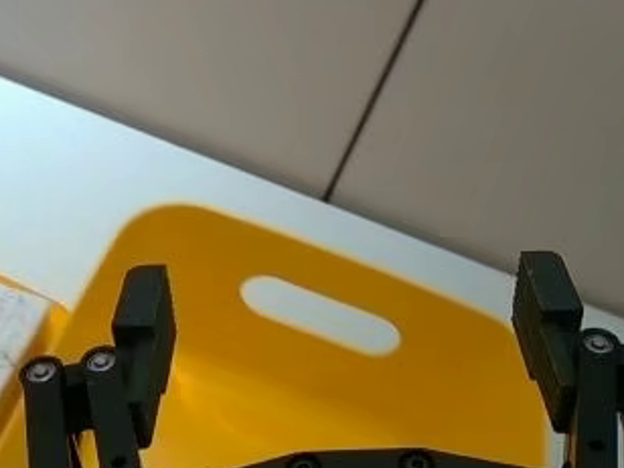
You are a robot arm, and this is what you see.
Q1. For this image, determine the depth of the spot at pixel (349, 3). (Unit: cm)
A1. About 42.8 centimeters from the camera.

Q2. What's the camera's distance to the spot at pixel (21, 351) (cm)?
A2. The camera is 30.7 centimeters from the spot at pixel (21, 351).

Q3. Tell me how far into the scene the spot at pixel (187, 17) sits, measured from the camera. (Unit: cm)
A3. 46.1 centimeters from the camera.

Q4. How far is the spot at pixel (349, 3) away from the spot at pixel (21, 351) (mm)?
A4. Approximately 247 millimeters.

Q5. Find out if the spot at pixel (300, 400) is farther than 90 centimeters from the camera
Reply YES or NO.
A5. NO

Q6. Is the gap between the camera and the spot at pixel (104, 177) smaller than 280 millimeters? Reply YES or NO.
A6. NO

